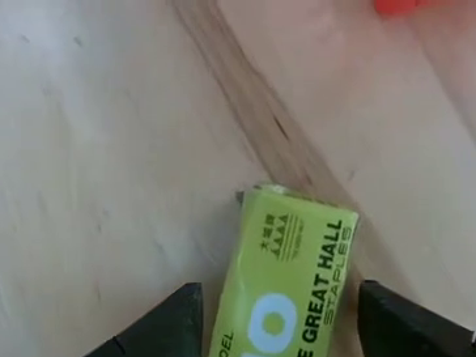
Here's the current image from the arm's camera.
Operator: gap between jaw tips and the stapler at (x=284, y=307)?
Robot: 6 millimeters
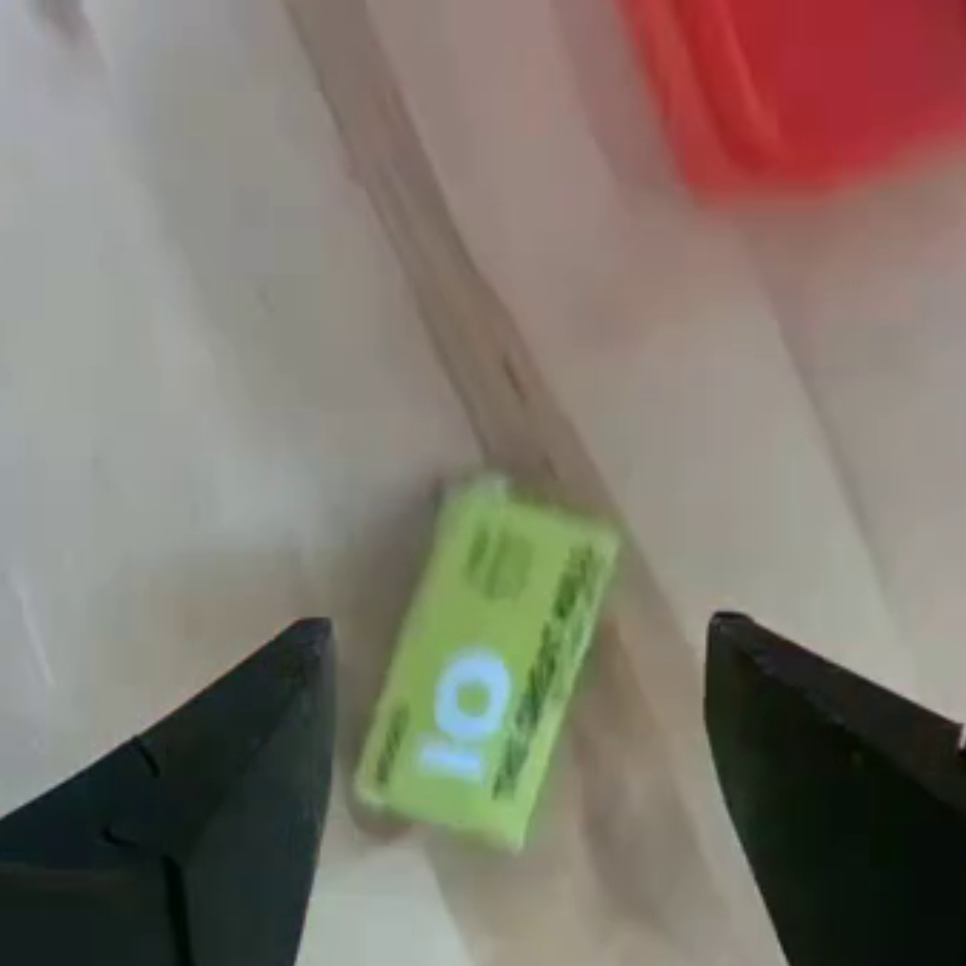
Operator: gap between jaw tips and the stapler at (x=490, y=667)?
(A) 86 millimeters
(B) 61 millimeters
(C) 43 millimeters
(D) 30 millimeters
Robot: D
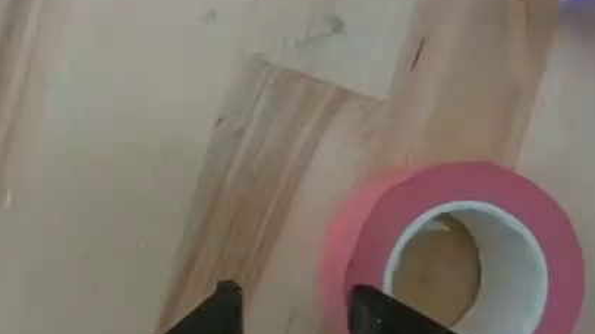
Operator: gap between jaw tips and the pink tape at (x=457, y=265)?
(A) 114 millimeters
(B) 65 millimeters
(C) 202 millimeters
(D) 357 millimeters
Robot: B
